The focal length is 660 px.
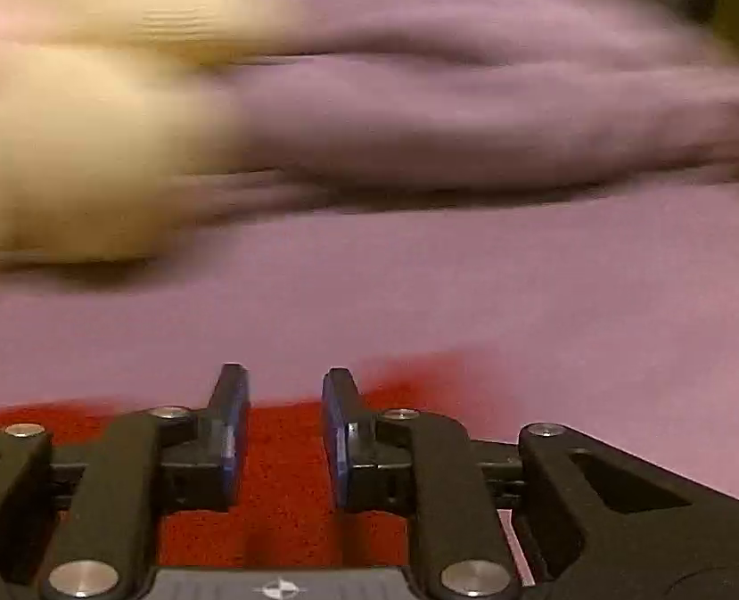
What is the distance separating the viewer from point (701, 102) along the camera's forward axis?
474mm

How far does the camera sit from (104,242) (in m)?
0.38

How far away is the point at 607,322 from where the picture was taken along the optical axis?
33.3 cm

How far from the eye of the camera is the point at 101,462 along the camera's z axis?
80 mm

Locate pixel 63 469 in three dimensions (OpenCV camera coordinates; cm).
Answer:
(-4.1, 2.5, 8.3)

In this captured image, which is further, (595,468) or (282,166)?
(282,166)

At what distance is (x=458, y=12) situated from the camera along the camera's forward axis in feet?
1.51

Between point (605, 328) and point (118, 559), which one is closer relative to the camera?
point (118, 559)

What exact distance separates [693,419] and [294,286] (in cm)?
22.6

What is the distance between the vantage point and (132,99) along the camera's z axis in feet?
1.20

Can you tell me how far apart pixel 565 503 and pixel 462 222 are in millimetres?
366

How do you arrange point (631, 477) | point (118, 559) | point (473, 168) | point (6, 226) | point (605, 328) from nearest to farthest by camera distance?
1. point (118, 559)
2. point (631, 477)
3. point (605, 328)
4. point (6, 226)
5. point (473, 168)

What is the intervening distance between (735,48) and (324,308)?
1.87m

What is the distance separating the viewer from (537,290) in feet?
1.18

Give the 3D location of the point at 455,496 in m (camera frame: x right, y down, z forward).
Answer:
(0.011, 0.024, 0.078)

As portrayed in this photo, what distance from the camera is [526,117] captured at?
0.43m

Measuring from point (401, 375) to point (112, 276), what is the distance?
0.20 m

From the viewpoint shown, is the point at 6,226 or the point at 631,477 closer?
the point at 631,477

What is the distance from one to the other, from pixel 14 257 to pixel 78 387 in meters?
0.14

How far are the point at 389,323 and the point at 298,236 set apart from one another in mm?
108

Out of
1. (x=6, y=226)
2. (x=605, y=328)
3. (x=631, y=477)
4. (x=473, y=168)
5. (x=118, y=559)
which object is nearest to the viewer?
(x=118, y=559)

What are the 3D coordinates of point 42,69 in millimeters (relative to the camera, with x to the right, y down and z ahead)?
(-205, -144, 366)

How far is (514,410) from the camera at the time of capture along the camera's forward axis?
0.28 meters
